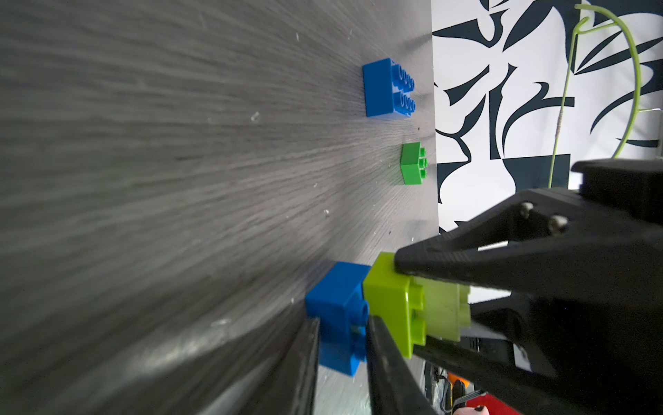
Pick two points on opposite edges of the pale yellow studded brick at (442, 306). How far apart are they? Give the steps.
True span ≈ 2.5 cm
Opposite edges: (442, 281), (442, 338)
Span in the image = 338 − 281 = 57 px
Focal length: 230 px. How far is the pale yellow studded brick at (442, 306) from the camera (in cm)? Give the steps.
Distance = focal length × true span ÷ span in the image = 230 × 2.5 ÷ 57 = 10.1 cm
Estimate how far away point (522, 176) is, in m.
0.59
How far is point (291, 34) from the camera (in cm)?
7.6
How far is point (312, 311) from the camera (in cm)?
8.3
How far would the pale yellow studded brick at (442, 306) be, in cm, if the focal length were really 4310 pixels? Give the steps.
Distance = focal length × true span ÷ span in the image = 4310 × 2.5 ÷ 57 = 189.0 cm
